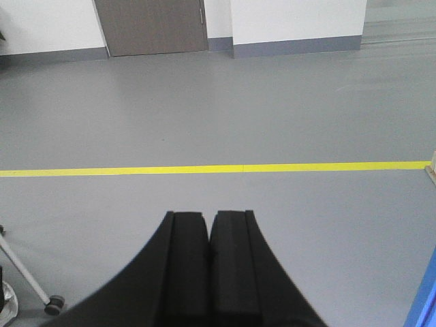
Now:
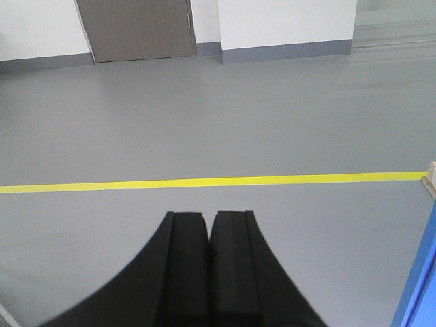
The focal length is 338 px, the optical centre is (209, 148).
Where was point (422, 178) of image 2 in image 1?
[426, 167]
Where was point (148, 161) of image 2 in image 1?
[161, 149]
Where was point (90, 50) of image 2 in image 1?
[105, 45]
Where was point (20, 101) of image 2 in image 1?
[38, 93]
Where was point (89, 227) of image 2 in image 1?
[106, 208]
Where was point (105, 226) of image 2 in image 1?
[121, 207]
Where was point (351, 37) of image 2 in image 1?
[361, 33]
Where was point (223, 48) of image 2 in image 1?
[235, 43]
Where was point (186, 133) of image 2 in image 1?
[197, 123]
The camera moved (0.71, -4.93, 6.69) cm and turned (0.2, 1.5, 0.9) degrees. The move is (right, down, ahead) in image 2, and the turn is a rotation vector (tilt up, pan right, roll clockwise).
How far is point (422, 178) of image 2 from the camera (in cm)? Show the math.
In image 1: (426, 167)
Lens distortion: small
With the camera's turn undone = (426, 167) rotated by (-0.2, -1.5, -0.9) degrees = (414, 165)
Shift in y = 165 - 178 = -13 px
Pixels from centre = 165 - 148 = 17 px
Depth = (focal length * move down - pixels from centre * move ahead) / shift = (338 * (-4.93) - 17 * 6.69) / (-13) = (-1666.34 - 113.73) / (-13) = -1780.07 / (-13) = 136.9 cm
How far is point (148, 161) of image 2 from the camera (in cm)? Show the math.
In image 1: (161, 149)
Lens distortion: small
With the camera's turn undone = (161, 149) rotated by (-0.2, -1.5, -0.9) degrees = (152, 151)
Shift in y = 151 - 161 = -10 px
Pixels from centre = 151 - 148 = 3 px
Depth = (focal length * move down - pixels from centre * move ahead) / shift = (338 * (-4.93) - 3 * 6.69) / (-10) = (-1666.34 - 20.07) / (-10) = -1686.41 / (-10) = 168.6 cm
